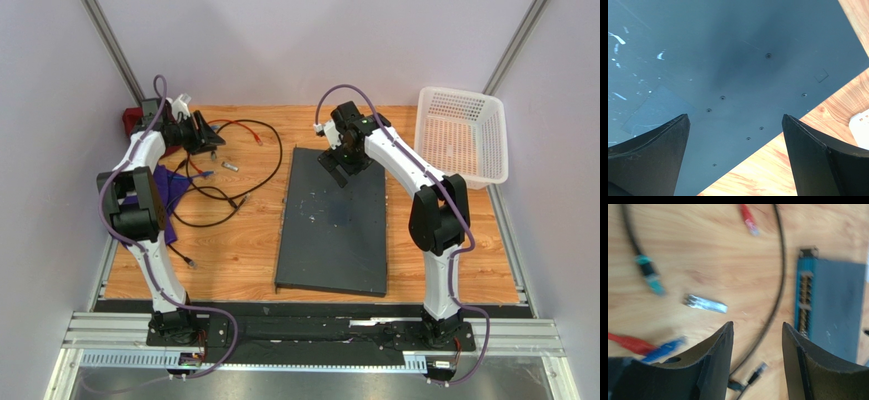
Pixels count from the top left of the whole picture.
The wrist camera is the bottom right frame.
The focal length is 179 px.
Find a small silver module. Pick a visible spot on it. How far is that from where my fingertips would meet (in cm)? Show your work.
Where the fingertips would meet: pixel (758, 327), depth ≈ 14.9 cm
Small silver module: pixel (704, 303), depth ≈ 23.9 cm
Ahead = object depth - fingertip depth = 23.9 - 14.9 = 9.0 cm
Right of the fingertips ≈ -7.2 cm
Down from the fingertips ≈ -2.1 cm
Distance = √(ahead² + right² + down²) = √(9.0² + (-7.2)² + (-2.1)²) = 11.7 cm
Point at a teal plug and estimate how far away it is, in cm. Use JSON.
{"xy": [651, 276], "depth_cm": 18.4}
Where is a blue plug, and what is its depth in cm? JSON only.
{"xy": [665, 349], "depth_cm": 19.5}
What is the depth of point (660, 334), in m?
0.210
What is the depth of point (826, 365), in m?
0.067
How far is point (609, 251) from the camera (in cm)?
16.8
